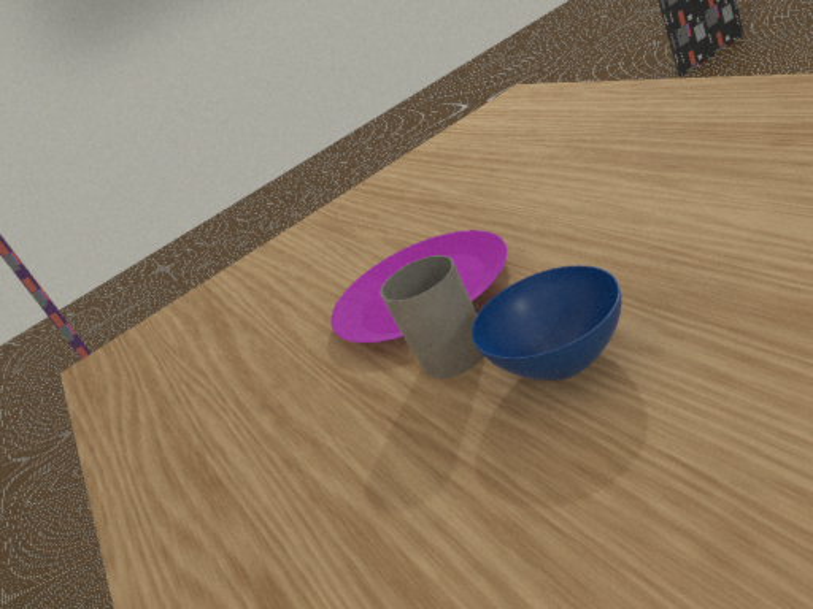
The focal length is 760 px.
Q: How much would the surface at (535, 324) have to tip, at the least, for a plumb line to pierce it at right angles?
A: 48°
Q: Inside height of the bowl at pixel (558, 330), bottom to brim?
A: 6.9 cm
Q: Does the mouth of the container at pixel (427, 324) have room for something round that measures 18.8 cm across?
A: No
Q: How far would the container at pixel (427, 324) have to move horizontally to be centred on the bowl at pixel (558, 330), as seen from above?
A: 15.0 cm
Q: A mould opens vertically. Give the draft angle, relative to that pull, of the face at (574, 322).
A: 46°
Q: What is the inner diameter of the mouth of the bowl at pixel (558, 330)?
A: 15.3 cm
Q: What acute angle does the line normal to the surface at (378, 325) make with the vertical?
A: 3°
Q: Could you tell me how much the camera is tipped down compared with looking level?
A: 26°
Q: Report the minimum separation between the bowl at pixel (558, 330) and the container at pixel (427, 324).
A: 2.7 cm
